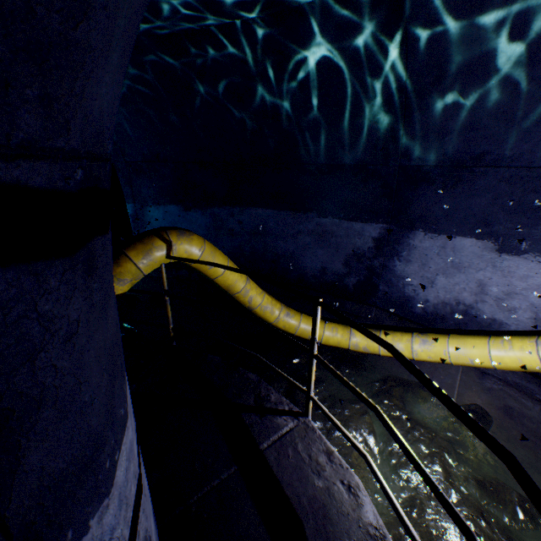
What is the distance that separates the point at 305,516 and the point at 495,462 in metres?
2.62

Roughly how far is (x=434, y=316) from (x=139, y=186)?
658cm

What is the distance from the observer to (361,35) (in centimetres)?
309

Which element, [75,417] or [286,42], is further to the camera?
[286,42]

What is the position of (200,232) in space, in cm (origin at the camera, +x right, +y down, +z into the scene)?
(-166, -91, 643)

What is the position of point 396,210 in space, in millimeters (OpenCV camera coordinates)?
(2067, -995, 4453)

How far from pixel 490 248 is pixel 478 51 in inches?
90.5

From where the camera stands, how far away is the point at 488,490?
2680 mm

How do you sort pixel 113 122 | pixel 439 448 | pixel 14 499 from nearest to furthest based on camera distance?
pixel 14 499 → pixel 113 122 → pixel 439 448

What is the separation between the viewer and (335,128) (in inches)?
170

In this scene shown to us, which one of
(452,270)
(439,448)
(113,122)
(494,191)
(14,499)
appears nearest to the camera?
(14,499)

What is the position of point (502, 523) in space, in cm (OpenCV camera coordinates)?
(213, 232, 248)

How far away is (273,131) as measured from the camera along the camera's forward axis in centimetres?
482

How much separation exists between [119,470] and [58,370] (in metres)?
0.59

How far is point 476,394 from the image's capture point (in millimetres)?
3730

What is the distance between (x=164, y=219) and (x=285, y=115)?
3.68 metres

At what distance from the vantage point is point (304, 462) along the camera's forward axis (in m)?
2.17

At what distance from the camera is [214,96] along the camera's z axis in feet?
15.2

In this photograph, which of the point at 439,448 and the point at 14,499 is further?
the point at 439,448

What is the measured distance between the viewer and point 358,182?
462cm

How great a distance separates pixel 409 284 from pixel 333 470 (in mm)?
3385

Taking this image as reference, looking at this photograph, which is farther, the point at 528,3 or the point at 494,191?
the point at 494,191

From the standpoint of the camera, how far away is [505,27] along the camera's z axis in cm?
249
